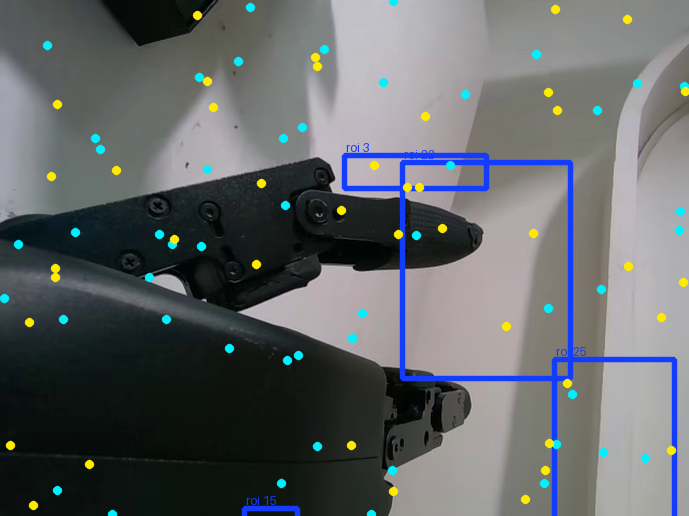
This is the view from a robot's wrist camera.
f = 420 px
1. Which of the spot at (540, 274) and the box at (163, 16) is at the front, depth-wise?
The box at (163, 16)
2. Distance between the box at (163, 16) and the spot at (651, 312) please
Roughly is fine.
97 cm
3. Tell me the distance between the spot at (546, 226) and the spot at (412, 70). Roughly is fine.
70 cm
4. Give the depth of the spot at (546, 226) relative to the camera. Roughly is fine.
107 cm
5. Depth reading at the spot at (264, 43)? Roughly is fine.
29 cm
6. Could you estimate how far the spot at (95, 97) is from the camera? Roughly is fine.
20 cm
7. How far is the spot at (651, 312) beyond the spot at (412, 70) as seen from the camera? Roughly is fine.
31 cm
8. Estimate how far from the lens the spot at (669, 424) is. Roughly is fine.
76 cm
